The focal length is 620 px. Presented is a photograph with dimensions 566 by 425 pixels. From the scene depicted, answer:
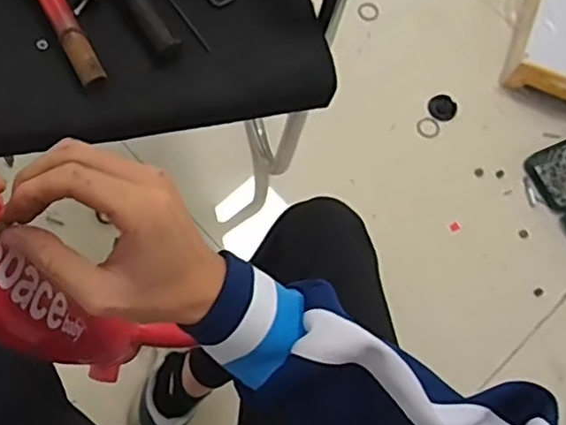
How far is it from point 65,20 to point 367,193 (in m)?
0.715

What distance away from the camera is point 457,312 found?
1.259 m

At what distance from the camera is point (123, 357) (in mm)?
505

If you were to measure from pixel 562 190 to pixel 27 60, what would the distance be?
1044 mm

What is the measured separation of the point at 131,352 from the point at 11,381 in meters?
0.120

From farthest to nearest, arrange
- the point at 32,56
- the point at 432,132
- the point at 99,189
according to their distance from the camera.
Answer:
1. the point at 432,132
2. the point at 32,56
3. the point at 99,189

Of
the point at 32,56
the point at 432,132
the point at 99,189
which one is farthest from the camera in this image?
the point at 432,132

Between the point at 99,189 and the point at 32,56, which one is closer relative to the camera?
the point at 99,189

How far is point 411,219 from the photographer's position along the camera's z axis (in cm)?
124.7

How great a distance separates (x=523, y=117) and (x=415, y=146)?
233 millimetres

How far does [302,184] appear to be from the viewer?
4.080 ft

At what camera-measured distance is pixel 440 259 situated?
1258 millimetres

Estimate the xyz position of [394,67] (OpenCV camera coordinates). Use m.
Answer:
(0.212, -0.294, 1.345)

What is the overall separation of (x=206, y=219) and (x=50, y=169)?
130.5 cm

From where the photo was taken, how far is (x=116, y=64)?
0.693 metres

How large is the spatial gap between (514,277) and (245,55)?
0.756 m

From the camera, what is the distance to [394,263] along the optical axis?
1.253m

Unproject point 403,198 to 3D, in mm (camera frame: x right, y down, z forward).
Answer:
(214, -25, 1251)

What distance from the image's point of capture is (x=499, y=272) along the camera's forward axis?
1.263 m

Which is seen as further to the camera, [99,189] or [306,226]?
[306,226]

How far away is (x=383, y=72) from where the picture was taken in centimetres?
133.5

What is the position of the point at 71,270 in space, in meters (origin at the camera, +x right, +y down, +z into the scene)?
(-0.109, 0.030, 0.302)
